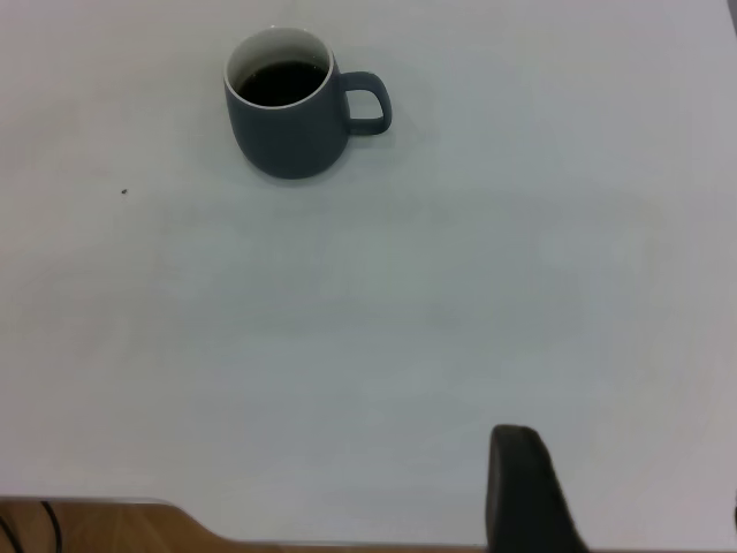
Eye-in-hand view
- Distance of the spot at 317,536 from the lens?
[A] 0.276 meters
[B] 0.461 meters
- [B]
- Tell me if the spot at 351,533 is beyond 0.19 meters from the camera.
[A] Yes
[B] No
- [A]
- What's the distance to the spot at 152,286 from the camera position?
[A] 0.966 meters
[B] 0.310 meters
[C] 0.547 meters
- [C]
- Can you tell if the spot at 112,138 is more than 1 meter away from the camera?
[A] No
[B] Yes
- [A]
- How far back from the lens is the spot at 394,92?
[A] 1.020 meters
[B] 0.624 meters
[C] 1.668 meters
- [B]
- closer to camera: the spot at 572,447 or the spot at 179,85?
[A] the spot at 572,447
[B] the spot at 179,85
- [A]
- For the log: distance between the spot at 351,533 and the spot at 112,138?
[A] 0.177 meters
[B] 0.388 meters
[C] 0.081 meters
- [B]
